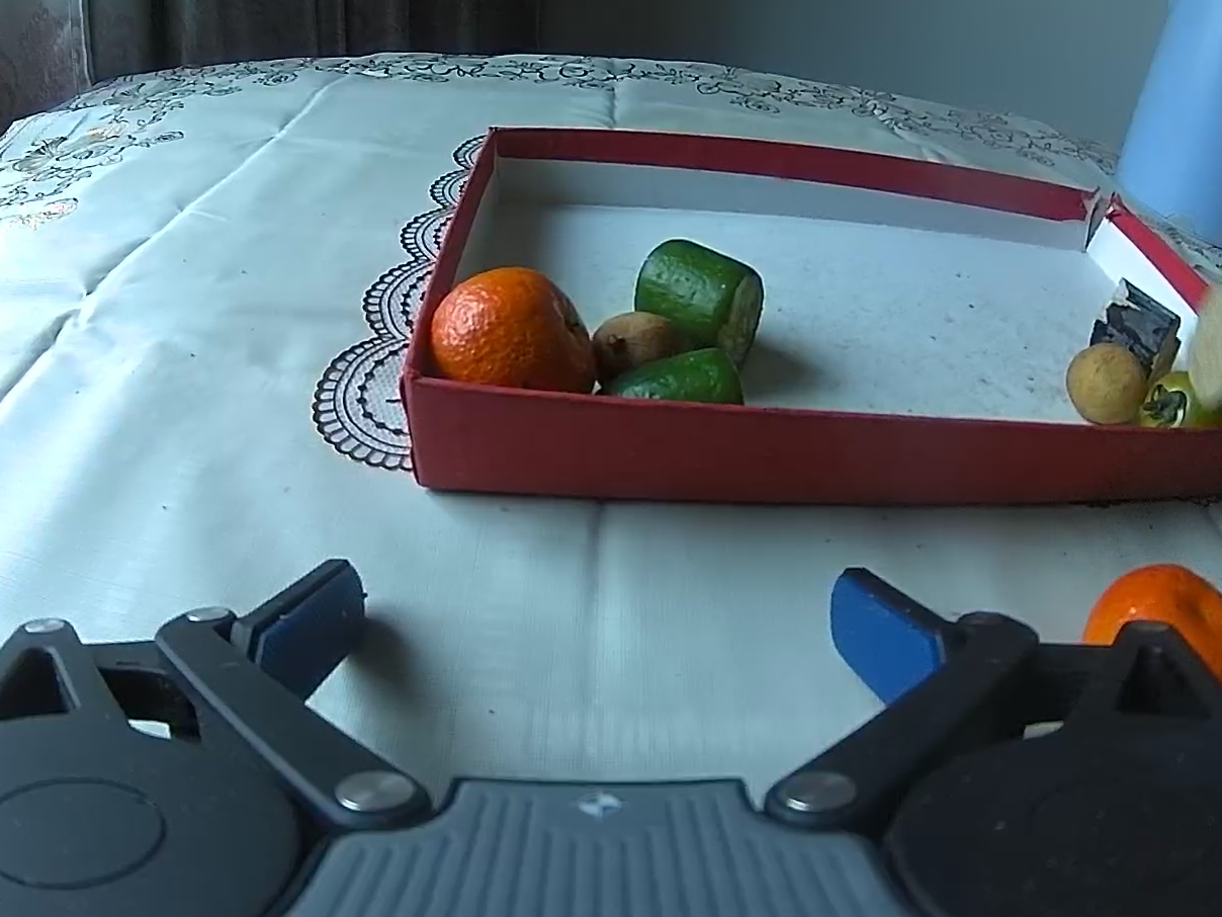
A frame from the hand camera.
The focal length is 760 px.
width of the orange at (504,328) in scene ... 0.038 m
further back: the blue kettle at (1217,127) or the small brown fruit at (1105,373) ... the blue kettle
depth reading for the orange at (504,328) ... 0.174 m
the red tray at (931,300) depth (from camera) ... 0.282 m
